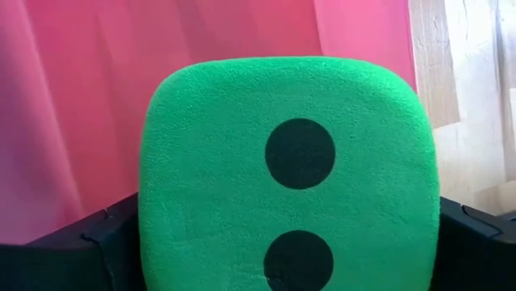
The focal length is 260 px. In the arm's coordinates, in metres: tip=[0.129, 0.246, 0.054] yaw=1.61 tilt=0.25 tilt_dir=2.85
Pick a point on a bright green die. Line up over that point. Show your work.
Bright green die: pixel (290, 173)
Spot straight below the gripper: (282, 189)
Error right in the image: about -0.006 m (measured in the arm's xy plane; from this camera angle, the point appears right of the landing spot)
Error up in the image: about 0.017 m
Image right, in the arm's axes = (cos(yaw), sin(yaw)) = (cos(1.61), sin(1.61)) = (-0.039, 0.999)
Image up, in the arm's axes = (-sin(yaw), cos(yaw)) = (-0.999, -0.039)
Move = error right * image right + error up * image up = -0.006 * (-0.039, 0.999) + 0.017 * (-0.999, -0.039) = (-0.017, -0.007) m
Goal = tip + move = (0.129, 0.246) + (-0.017, -0.007) = (0.112, 0.239) m
Distance to move = sqrt((-0.017)^2 + (-0.007)^2) = 0.018 m
Lined up to begin with (within 0.02 m)? 0.018 < 0.02, so yes
